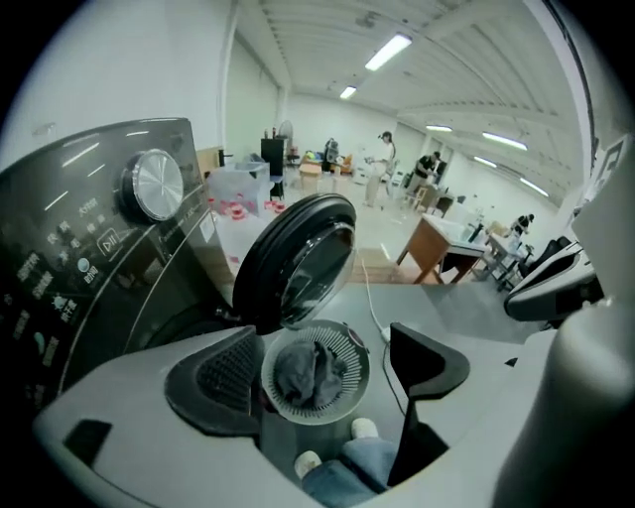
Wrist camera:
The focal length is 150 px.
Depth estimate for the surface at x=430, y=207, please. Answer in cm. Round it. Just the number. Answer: 345
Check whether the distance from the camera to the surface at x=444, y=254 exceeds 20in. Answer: Yes.
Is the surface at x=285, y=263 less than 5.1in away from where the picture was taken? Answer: No.
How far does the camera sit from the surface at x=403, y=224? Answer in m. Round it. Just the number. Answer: 2.73
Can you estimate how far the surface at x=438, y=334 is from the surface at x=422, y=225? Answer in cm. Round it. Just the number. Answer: 86
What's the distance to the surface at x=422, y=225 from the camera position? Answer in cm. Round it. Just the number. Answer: 112
